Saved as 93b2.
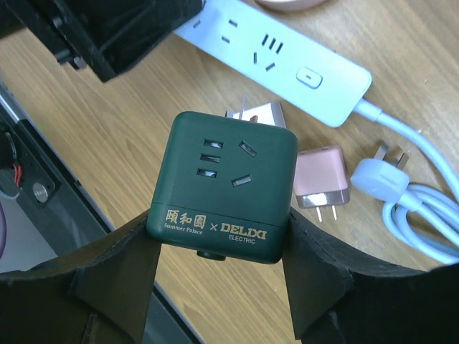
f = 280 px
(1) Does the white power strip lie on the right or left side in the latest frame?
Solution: Right.
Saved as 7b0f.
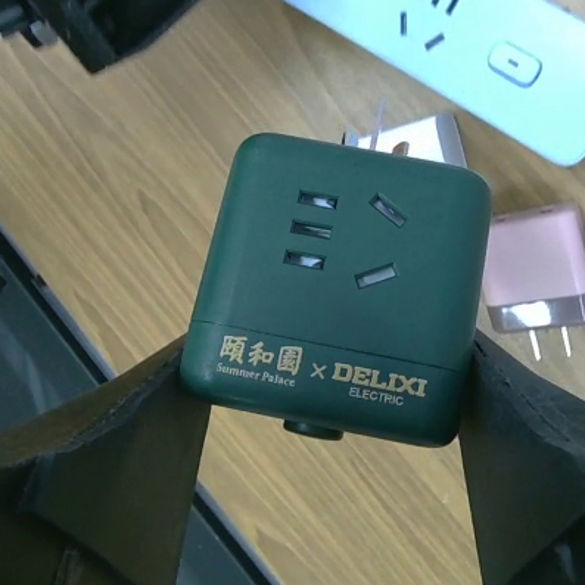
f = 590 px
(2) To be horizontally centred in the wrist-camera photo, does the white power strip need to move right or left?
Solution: Left.
